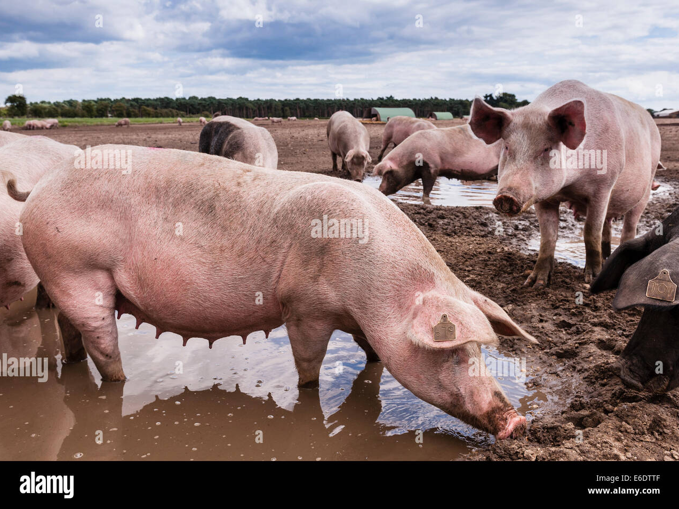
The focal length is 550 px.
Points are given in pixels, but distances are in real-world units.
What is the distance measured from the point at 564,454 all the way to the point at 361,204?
172 cm

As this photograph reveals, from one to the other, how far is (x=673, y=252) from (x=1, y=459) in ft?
12.8

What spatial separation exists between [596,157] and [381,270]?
10.5 feet

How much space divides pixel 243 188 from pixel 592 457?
8.18ft

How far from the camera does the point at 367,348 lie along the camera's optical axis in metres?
4.13

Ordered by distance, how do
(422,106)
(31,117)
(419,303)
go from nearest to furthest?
(419,303), (31,117), (422,106)

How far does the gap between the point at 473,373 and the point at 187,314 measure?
5.87 feet

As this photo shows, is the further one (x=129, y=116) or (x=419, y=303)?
(x=129, y=116)

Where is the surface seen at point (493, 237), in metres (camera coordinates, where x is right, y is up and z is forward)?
(2.19, 0.24, 7.88)

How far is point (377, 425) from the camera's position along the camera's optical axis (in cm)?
340

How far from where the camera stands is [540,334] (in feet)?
15.0

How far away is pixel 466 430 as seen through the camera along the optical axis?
326 cm

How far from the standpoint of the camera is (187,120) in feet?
152

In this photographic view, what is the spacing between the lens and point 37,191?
140 inches

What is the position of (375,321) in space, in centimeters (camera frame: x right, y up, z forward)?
(20, -37, 306)

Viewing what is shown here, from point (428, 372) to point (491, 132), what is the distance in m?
2.82

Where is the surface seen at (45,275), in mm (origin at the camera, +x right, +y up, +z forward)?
(-1866, -135, 3519)

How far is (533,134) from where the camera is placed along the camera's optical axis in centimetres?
473

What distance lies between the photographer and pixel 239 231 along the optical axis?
11.1 feet

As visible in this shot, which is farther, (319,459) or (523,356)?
(523,356)

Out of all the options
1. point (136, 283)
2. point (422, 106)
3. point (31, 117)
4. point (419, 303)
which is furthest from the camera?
point (422, 106)

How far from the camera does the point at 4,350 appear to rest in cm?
453
